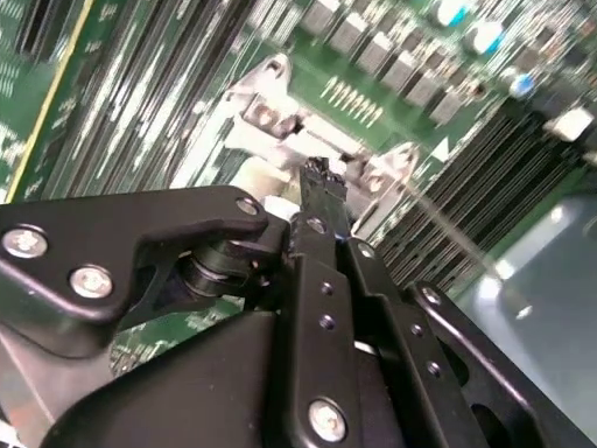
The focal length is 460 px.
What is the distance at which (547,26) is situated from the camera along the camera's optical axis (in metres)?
0.147

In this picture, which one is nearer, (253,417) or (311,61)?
(253,417)

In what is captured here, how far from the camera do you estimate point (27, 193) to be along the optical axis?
0.145 metres

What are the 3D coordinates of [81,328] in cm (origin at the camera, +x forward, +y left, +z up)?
(6.4, 3.1, -1.5)

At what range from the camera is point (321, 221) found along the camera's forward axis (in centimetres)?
13.0

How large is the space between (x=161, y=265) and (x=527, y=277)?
15.0cm

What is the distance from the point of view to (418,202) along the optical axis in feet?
0.582

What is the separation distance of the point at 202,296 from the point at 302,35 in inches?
3.48

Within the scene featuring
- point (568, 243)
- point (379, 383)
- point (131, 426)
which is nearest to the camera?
point (131, 426)

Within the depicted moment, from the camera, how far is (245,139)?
155 mm

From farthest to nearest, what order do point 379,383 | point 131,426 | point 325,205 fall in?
point 325,205, point 379,383, point 131,426

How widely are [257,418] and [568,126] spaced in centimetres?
13.3

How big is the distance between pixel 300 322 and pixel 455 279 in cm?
13.4

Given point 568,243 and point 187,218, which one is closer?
point 187,218

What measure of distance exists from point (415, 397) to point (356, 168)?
10.0 centimetres

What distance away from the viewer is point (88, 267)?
0.231 ft

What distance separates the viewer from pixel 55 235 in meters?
0.072

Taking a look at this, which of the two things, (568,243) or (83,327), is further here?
(568,243)

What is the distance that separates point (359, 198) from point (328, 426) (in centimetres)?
11.3

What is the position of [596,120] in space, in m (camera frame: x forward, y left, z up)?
(0.155, -0.098, 0.034)

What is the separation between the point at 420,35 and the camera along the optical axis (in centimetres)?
14.7

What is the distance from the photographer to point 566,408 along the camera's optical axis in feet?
0.482

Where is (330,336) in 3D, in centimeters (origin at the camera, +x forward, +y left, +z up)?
(8.1, -0.6, -2.0)
